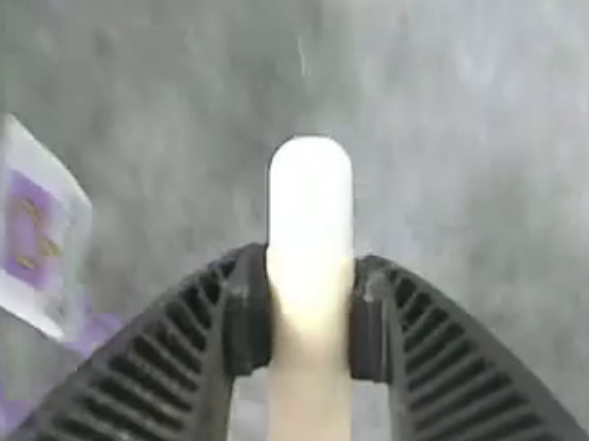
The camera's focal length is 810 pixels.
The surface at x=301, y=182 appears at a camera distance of 12.3 cm.
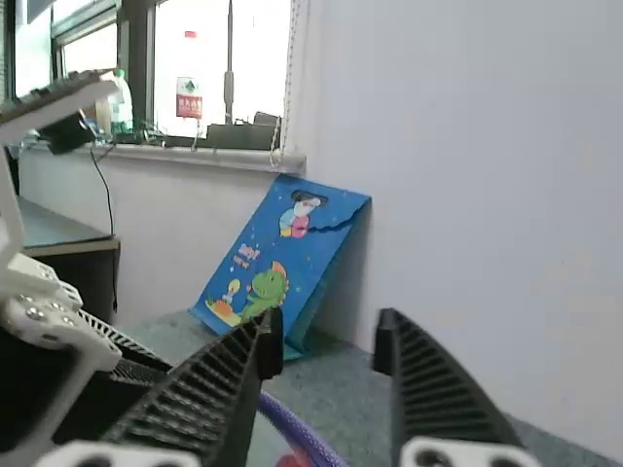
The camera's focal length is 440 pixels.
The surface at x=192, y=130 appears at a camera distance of 93.6 cm.
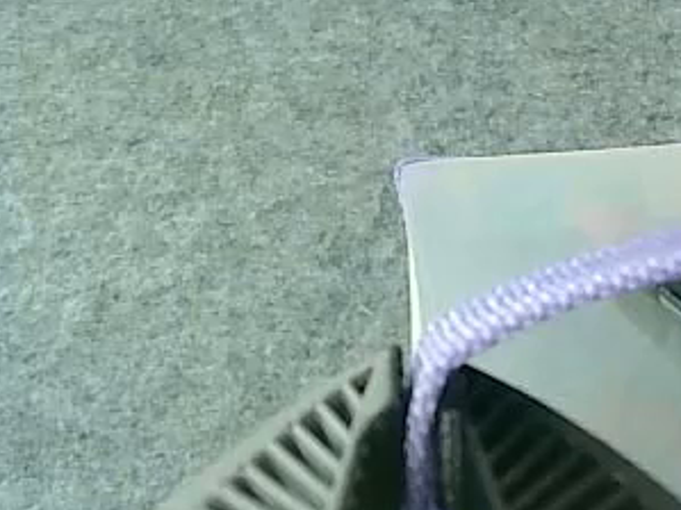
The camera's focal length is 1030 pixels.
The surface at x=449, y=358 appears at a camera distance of 12.2 cm.
